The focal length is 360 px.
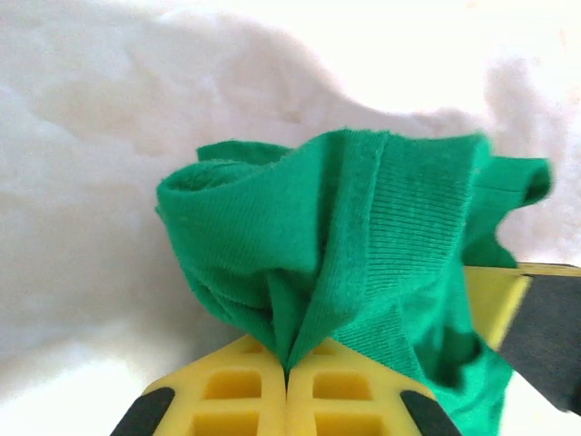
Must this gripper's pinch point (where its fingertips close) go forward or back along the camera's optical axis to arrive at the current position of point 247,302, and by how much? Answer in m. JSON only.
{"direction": "back", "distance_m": 0.018}

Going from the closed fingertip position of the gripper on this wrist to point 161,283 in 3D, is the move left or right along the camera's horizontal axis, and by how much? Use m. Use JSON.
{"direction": "left", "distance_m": 0.039}

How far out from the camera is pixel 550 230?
11.91 inches

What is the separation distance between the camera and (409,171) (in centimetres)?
8.1

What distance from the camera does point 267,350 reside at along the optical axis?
0.262 feet

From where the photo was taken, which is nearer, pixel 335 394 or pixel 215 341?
pixel 335 394

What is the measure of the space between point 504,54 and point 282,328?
0.855 ft

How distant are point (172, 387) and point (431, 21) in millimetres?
211

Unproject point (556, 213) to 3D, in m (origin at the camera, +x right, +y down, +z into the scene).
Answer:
(0.239, -0.006, 0.310)

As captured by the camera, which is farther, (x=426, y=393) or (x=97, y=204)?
(x=97, y=204)

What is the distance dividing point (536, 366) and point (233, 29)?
178 millimetres

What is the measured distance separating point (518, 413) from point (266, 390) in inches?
12.10

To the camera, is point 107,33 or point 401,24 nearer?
point 107,33

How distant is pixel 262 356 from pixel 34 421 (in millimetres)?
68

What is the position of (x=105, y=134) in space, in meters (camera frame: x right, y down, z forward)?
(-0.051, -0.024, 0.101)

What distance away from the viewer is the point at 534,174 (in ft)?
0.563

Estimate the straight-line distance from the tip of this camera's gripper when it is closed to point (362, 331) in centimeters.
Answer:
2.1

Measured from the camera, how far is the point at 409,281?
0.266 feet

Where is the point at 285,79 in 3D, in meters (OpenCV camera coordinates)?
(0.000, -0.054, 0.136)

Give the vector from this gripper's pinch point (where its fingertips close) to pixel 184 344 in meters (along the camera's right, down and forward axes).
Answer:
(-0.034, 0.006, 0.023)

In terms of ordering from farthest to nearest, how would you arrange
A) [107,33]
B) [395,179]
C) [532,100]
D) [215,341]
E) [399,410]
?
[532,100] > [215,341] > [107,33] > [395,179] > [399,410]

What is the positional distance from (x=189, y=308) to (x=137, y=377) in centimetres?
2.5

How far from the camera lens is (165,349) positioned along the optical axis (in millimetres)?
113

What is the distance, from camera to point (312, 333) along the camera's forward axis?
74mm

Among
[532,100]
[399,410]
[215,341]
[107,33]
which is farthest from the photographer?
[532,100]

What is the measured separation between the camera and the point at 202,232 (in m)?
0.069

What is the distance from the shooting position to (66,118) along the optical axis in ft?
0.312
